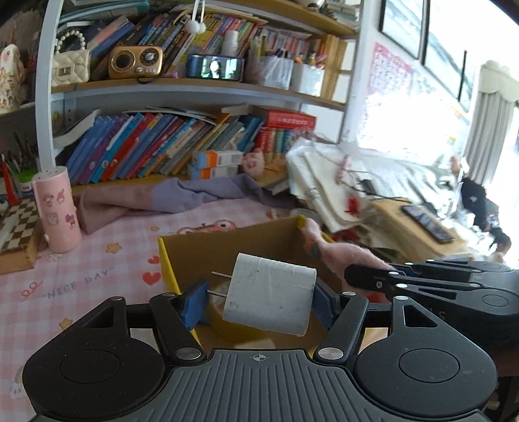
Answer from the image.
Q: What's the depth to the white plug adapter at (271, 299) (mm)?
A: 125 millimeters
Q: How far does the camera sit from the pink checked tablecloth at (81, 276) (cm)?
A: 33.9 centimeters
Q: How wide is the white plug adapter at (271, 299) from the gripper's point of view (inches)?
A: 1.8 inches
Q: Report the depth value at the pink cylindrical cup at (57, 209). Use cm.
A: 33.4 centimeters
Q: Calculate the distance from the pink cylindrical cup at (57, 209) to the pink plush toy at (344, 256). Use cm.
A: 47.4 centimeters
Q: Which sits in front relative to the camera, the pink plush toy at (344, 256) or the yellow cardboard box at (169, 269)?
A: the pink plush toy
